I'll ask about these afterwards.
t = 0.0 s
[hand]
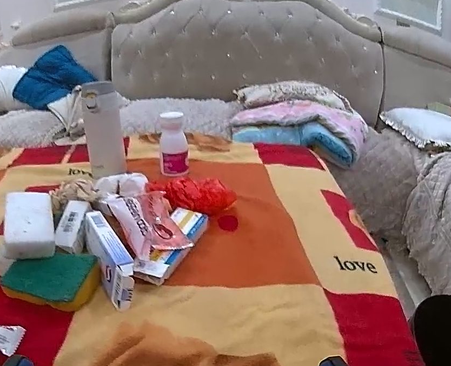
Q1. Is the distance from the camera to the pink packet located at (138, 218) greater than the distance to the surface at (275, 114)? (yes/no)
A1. no

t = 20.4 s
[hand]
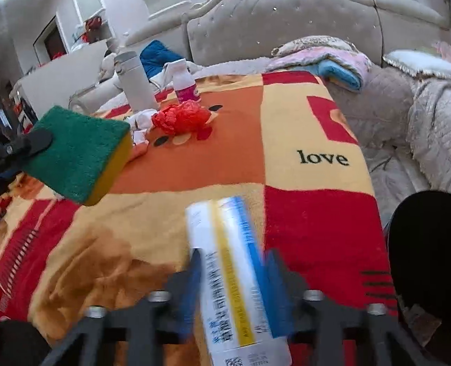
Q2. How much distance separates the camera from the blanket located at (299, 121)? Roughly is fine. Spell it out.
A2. one foot

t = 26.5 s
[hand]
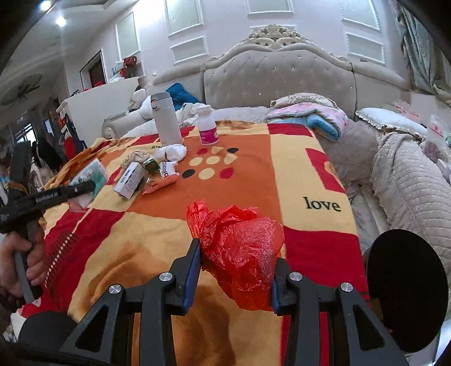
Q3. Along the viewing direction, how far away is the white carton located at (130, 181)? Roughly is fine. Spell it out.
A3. one foot

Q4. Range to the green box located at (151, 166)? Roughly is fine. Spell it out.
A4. one foot

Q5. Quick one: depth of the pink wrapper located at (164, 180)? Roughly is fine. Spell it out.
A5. one foot

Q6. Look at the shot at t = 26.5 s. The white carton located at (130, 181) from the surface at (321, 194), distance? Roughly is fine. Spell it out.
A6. one foot

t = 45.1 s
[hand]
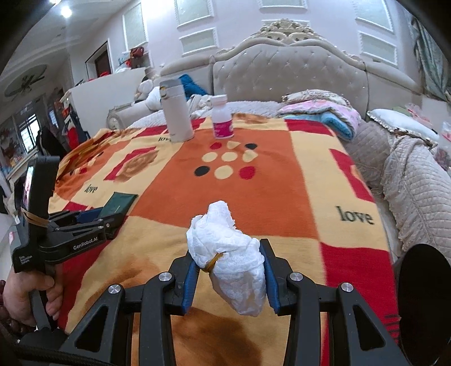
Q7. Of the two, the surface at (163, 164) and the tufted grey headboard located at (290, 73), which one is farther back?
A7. the tufted grey headboard located at (290, 73)

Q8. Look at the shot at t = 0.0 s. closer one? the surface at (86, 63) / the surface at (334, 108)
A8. the surface at (334, 108)

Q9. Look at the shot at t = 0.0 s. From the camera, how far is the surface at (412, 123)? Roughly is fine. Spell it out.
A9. five feet

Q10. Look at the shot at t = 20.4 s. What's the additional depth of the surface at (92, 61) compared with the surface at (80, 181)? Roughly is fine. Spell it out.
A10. five feet

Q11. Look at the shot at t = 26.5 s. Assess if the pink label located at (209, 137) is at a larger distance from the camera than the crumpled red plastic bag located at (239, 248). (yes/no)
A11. yes

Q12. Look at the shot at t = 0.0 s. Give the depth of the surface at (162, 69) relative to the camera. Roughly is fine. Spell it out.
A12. six feet

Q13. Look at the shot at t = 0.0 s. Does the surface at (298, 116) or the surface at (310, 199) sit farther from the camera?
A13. the surface at (298, 116)

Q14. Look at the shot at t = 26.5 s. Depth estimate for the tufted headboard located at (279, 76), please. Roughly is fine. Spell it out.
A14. four feet

